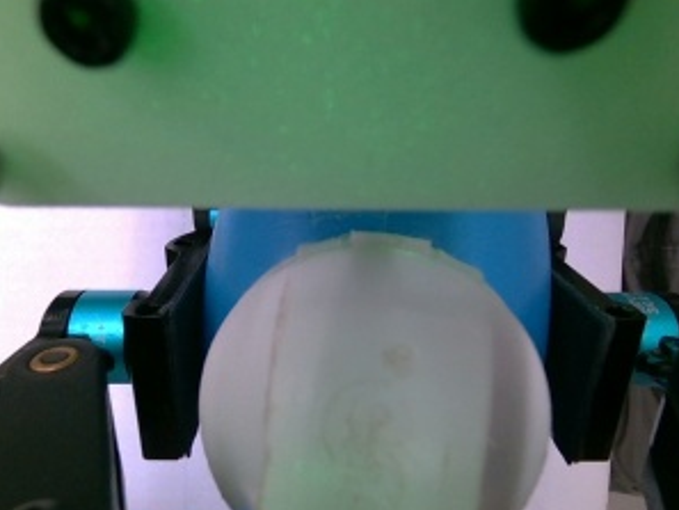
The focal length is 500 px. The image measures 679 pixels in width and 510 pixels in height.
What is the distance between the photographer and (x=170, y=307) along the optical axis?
76 mm

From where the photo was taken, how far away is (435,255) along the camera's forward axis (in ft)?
0.229

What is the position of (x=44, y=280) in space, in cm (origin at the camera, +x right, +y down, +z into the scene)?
(-21.5, 1.8, 35.0)

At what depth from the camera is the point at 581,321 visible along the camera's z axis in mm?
81

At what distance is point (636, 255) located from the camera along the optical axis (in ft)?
1.217

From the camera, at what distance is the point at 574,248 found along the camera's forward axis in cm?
34.3

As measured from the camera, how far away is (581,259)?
0.343m

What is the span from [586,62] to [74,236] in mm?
374

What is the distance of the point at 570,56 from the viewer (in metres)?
0.040

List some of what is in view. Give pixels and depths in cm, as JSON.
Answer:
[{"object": "white cap", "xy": [369, 380], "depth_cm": 5.7}]

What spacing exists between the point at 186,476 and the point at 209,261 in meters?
0.324

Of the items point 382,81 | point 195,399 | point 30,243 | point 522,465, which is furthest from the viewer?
point 30,243

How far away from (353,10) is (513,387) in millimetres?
48

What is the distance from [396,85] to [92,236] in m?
0.357

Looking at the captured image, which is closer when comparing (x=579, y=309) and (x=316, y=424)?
(x=316, y=424)

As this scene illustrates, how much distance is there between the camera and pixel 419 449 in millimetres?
55

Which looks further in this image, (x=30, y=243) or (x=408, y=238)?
(x=30, y=243)

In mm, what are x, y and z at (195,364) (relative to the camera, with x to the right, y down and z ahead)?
(-25, 19, 84)
